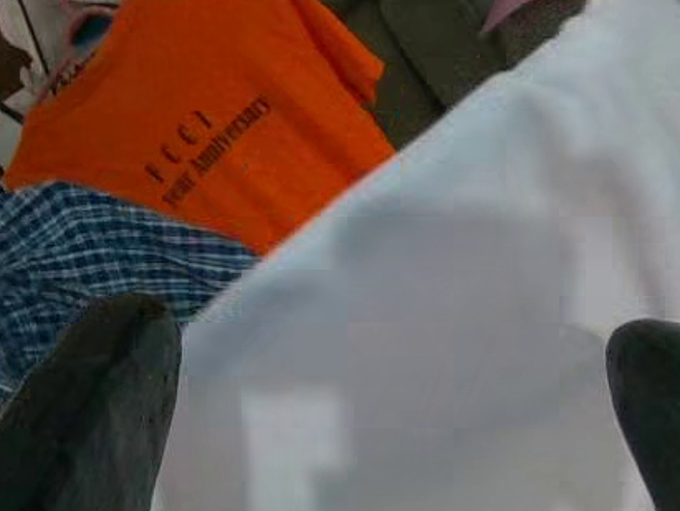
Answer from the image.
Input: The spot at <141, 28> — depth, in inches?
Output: 29 in
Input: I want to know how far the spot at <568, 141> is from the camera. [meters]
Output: 0.17 m
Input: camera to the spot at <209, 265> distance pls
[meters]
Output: 0.63 m
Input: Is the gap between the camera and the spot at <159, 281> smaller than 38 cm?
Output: no
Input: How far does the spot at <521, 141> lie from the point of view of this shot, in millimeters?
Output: 168 mm
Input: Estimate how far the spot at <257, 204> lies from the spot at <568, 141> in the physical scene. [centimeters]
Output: 70 cm
